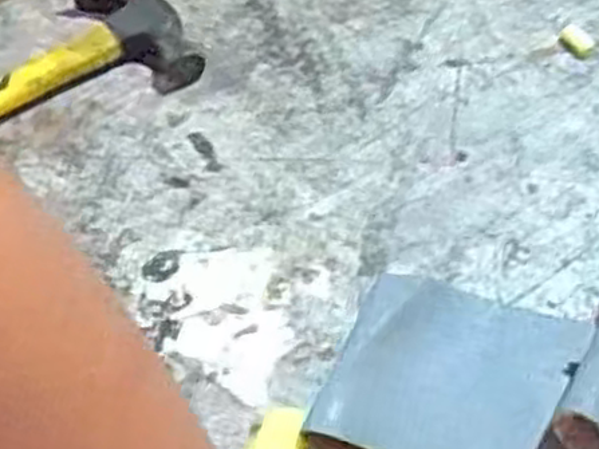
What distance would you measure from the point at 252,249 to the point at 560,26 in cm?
25.6

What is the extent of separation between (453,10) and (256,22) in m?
0.137

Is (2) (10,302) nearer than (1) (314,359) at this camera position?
Yes

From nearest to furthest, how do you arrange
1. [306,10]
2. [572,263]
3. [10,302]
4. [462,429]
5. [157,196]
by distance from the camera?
1. [10,302]
2. [462,429]
3. [572,263]
4. [157,196]
5. [306,10]

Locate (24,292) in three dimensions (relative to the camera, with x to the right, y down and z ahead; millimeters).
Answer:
(-74, 19, 263)

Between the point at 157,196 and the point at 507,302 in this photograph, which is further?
the point at 157,196

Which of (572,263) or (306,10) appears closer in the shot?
(572,263)

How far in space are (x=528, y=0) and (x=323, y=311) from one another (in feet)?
0.896

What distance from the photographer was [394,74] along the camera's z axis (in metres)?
0.633

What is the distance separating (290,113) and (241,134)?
35mm

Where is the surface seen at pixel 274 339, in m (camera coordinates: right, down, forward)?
(-0.014, 0.064, 0.533)

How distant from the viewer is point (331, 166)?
1.951ft

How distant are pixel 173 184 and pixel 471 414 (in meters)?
0.235

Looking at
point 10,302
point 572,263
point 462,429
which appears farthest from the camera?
point 572,263

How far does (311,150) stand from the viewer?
1.978 feet

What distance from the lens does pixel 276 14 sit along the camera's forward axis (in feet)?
2.215

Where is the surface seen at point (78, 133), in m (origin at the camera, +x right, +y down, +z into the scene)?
(-0.144, -0.059, 0.631)

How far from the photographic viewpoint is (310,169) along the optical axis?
0.594 m

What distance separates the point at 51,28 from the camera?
0.688 m

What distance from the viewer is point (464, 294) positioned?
531 mm

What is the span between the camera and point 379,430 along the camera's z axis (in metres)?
0.486

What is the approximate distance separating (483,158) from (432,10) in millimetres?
133

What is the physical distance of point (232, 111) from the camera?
2.060ft
